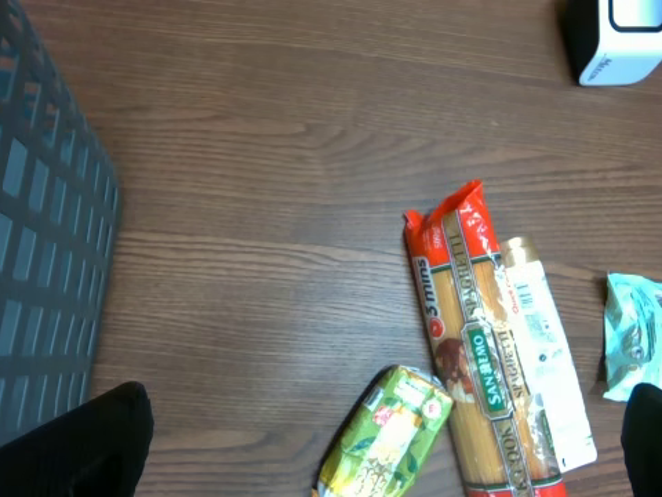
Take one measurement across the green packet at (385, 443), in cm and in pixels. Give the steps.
True size ≈ 6.6 cm
Endpoints: (349, 423), (422, 465)
Size in pixels = √((422 - 349)² + (465 - 423)²) = 84 px
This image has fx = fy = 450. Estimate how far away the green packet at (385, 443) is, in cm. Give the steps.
Depth = focal length × true size / size in pixels = 450 × 6.6 / 84 = 35.4 cm
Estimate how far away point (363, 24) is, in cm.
48.5
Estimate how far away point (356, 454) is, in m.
0.352
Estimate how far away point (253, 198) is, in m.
0.418
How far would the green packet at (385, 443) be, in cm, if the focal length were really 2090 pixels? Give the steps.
Depth = focal length × true size / size in pixels = 2090 × 6.6 / 84 = 164.2 cm
